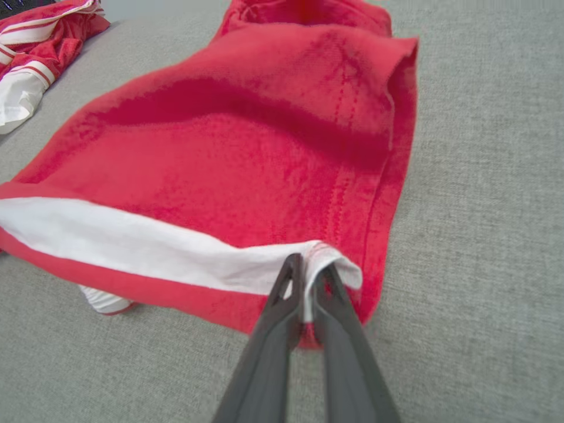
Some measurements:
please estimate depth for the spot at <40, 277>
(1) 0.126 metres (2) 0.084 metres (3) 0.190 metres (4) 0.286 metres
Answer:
3
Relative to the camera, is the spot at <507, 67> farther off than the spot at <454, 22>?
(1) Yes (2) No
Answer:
2
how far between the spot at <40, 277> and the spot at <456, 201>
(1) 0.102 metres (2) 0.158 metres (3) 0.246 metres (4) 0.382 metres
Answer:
3
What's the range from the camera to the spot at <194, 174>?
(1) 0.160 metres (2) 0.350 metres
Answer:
1
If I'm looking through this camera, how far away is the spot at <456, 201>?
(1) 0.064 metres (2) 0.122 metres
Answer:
2
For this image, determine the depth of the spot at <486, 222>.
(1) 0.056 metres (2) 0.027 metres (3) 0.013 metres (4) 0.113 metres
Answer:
4
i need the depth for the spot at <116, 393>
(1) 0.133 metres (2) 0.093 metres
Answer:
1
